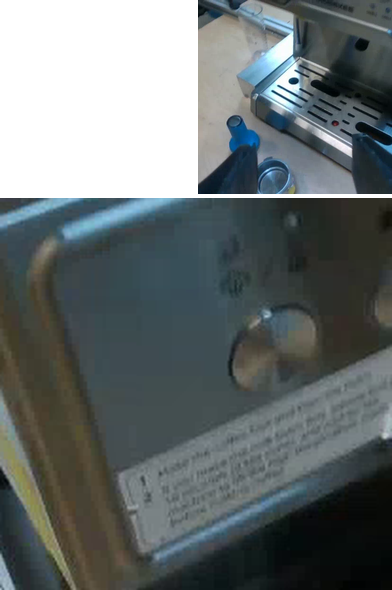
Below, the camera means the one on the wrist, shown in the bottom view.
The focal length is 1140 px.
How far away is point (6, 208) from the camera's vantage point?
0.597 ft

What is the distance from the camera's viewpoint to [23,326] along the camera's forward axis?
194mm

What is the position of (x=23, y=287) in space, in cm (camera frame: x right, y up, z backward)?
(-2.7, 1.6, -19.0)

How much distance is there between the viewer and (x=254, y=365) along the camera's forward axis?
0.717 feet

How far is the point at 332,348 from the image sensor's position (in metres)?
0.225

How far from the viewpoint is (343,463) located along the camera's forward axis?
248 millimetres

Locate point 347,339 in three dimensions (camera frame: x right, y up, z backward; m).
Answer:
(0.029, 0.011, -0.225)

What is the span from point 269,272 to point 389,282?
1.09 inches

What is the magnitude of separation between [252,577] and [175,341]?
0.814 feet

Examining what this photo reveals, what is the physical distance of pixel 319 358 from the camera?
0.225m

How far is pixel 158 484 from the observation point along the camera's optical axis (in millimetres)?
227

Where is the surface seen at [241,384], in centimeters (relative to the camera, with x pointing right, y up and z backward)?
(0.8, 0.2, -22.0)

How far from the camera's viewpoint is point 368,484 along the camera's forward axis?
1.462 ft

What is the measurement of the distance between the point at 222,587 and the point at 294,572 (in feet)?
0.099

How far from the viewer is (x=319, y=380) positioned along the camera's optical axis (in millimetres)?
229

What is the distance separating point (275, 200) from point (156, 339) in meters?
0.031
